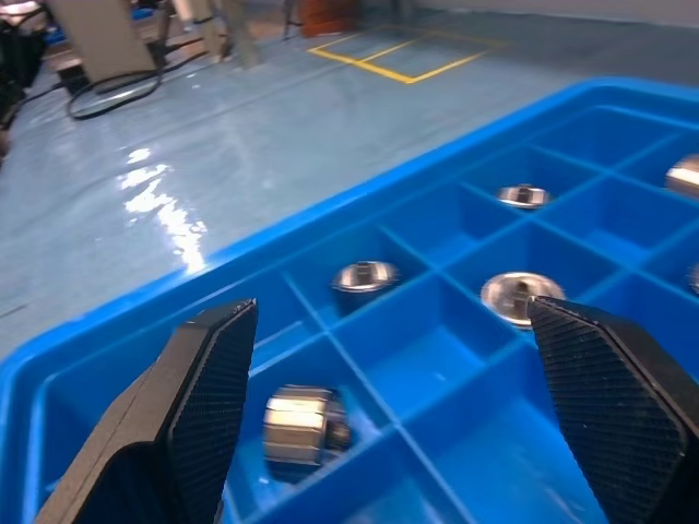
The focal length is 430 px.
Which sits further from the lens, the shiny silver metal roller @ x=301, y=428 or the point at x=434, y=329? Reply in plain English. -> The point at x=434, y=329 is the farther one.
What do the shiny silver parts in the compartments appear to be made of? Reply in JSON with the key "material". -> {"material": "metal"}
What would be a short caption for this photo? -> Robot gripper over a divided blue tray
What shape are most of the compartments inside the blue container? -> Rectangular
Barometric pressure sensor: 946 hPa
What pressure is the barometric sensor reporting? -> 946 hPa
